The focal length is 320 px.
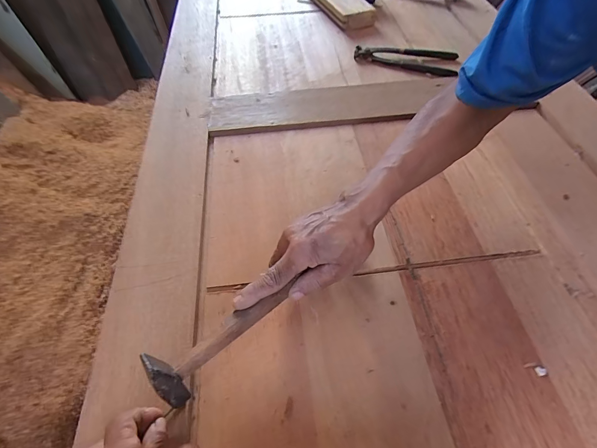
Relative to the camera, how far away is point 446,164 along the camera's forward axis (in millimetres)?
399

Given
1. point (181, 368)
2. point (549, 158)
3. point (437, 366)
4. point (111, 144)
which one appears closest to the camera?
point (181, 368)

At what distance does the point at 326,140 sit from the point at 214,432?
447 mm

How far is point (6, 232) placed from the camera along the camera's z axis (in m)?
0.46

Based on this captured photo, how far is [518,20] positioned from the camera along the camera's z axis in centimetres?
28.6

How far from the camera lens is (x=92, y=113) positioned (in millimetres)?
695

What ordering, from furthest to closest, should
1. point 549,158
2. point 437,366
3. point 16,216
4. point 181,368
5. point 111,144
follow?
point 111,144 → point 549,158 → point 16,216 → point 437,366 → point 181,368

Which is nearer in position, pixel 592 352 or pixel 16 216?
pixel 592 352

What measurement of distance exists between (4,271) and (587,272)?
764 millimetres

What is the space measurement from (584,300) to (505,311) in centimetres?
9.9

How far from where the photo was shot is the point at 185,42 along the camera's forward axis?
0.73 metres

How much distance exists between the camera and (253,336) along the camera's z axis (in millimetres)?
367

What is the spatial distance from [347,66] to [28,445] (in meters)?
0.83

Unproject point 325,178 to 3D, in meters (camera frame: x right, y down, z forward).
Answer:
(0.043, -0.072, 0.509)

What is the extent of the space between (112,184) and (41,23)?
0.41 m

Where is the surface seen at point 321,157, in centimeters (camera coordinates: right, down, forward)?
(3.8, -11.0, 53.8)

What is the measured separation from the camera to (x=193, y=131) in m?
0.57

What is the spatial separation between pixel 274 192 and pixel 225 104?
235 millimetres

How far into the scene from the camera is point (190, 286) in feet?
1.30

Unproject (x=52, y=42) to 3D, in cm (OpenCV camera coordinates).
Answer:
(-53.9, -39.7, 70.9)

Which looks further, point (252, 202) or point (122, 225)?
point (122, 225)

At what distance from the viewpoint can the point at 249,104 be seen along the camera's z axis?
61.2 cm

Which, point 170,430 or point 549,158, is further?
point 549,158
